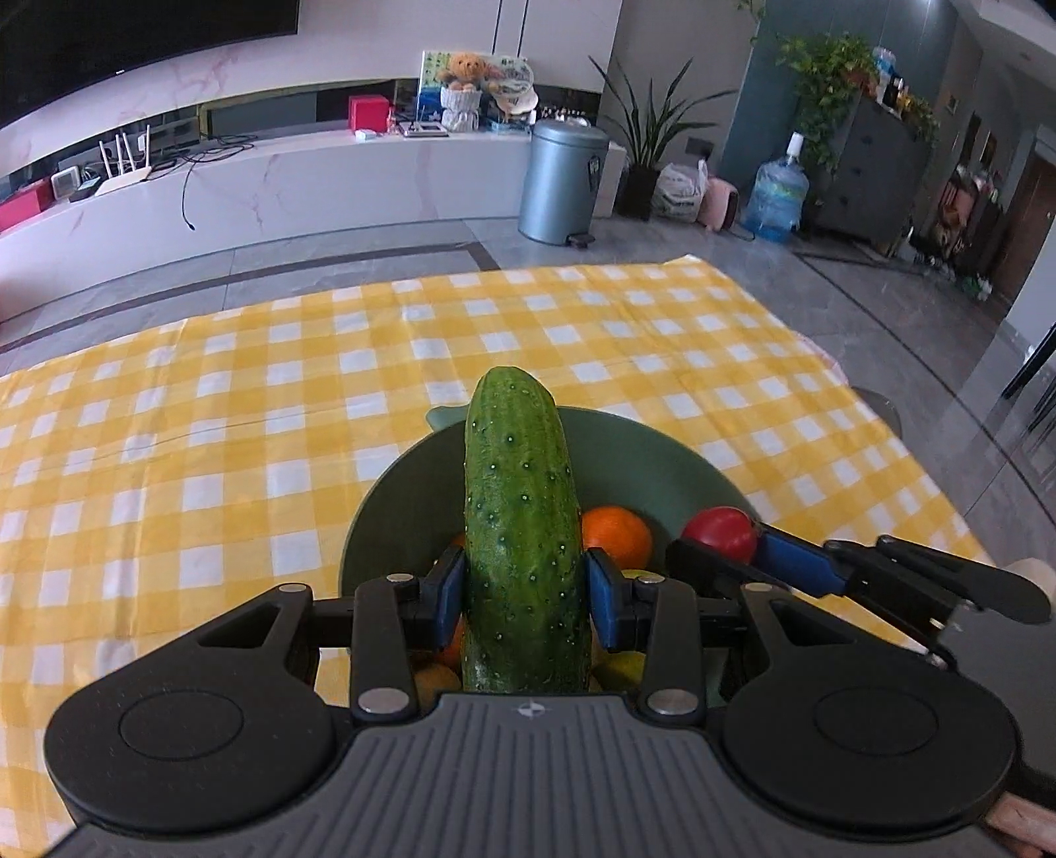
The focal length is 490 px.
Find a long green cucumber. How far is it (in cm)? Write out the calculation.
Position in the image: (520, 528)
Opposite edges: (465, 530), (580, 531)
Span in pixels = sqrt((580 - 465)**2 + (531 - 530)**2) = 115 px
Physical span ~ 3.3 cm
Depth = focal length * physical span / span in pixels = 490 * 3.3 / 115 = 14.1 cm
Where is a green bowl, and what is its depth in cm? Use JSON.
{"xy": [654, 462], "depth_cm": 26.1}
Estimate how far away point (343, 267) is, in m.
1.284
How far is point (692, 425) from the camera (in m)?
0.389
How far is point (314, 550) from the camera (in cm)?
26.3
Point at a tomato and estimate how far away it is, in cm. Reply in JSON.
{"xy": [720, 533], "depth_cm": 17.1}
